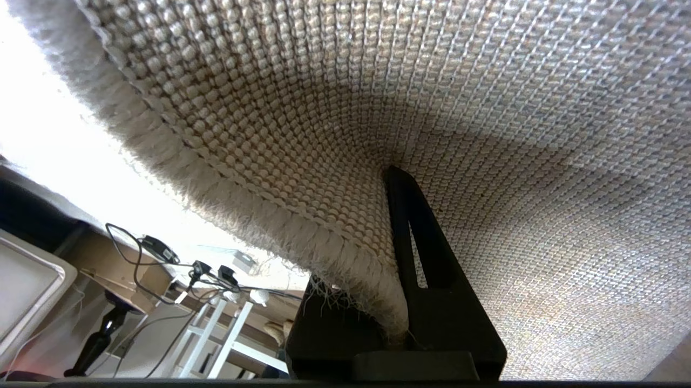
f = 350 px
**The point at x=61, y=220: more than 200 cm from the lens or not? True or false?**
False.

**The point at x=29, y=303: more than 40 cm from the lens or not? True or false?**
True.

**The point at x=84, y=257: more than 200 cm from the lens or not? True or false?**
False.

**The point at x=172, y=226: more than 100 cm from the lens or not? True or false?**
False.

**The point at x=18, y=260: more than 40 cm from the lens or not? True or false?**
True.

